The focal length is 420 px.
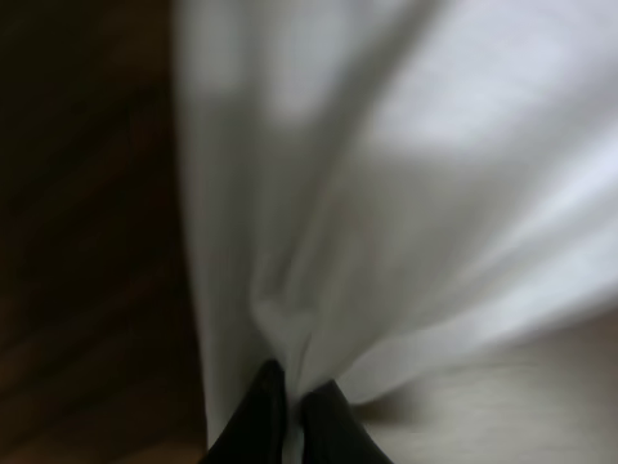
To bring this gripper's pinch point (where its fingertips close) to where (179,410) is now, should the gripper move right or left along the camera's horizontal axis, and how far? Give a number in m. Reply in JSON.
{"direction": "left", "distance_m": 0.026}

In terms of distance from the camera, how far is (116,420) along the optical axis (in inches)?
3.81

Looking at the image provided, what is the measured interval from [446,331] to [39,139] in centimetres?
10.0

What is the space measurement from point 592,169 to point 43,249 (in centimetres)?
12.4

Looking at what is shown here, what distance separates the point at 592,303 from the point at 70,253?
0.391 feet

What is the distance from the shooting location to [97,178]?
0.091m

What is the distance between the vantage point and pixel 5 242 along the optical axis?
0.092 metres

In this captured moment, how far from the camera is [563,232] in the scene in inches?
3.74

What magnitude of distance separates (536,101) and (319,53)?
4.8cm

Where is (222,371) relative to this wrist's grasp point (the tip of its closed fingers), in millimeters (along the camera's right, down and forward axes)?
(-16, -2, 0)

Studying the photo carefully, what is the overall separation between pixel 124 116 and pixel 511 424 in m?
0.111

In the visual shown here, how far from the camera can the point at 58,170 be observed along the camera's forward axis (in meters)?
0.090

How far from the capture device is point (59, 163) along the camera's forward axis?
0.090m

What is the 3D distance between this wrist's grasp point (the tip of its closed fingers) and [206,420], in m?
0.022

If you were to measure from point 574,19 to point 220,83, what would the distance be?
0.075 metres

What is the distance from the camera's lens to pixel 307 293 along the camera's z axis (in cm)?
9.4

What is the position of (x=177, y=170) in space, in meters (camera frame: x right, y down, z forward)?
(-0.029, -0.014, 0.092)

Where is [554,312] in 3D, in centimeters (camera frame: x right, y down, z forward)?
(5.5, 1.8, 9.6)

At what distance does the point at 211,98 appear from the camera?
8.9 cm

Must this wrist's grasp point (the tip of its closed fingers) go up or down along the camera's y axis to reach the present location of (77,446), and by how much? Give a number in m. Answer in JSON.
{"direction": "down", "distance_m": 0.018}

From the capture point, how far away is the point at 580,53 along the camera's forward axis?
0.090m

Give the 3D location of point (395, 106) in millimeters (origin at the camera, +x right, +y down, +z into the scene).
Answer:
(19, -27, 90)
